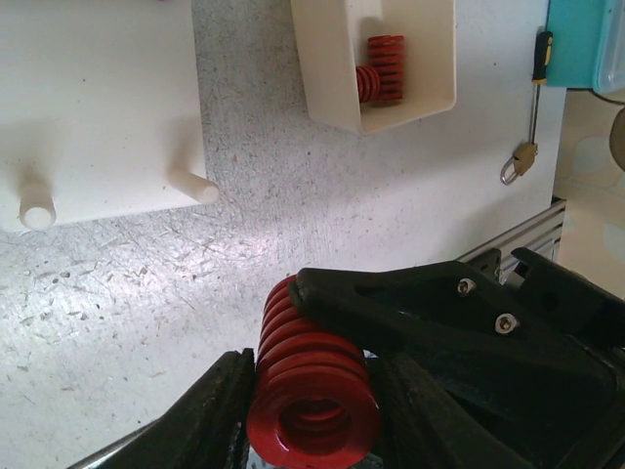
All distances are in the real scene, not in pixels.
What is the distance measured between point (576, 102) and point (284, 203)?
555mm

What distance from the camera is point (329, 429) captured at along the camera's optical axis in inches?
3.54

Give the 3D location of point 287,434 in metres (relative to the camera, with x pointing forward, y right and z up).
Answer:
(0.088, -0.007, -0.045)

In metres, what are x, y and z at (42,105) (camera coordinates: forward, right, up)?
(0.205, -0.150, 0.073)

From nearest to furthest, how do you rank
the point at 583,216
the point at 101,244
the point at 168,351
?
the point at 101,244 < the point at 168,351 < the point at 583,216

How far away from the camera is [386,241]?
41.9cm

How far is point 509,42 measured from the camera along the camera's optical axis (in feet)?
1.49

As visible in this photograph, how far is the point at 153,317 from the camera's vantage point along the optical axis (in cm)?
28.7

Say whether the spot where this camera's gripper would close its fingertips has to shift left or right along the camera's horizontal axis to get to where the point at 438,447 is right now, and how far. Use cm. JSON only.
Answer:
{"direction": "right", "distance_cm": 1.7}

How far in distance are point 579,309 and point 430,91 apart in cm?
25.4

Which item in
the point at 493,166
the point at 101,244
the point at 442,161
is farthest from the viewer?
the point at 493,166

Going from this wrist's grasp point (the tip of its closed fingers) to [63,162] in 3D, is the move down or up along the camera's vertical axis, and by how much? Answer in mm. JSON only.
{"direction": "up", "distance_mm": 78}

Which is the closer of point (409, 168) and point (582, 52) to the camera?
point (409, 168)

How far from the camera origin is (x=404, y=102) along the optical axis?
0.34m

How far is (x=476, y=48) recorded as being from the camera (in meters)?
0.42

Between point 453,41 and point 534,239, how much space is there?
17.40 inches

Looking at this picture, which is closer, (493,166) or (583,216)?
(493,166)

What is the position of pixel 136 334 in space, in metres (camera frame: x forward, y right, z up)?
(0.283, -0.136, -0.071)

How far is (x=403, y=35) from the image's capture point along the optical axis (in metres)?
0.32

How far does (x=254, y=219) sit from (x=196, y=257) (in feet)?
0.18

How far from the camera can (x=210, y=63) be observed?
26.3 centimetres

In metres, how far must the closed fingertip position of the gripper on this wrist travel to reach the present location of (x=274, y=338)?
0.01

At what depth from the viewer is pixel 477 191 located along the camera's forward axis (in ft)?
1.62

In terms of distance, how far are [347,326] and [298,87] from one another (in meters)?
0.26

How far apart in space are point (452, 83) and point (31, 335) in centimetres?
35.6

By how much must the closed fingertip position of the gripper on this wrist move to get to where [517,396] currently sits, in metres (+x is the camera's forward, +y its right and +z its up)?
(0.000, 0.050, -0.006)

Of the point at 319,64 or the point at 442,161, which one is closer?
the point at 319,64
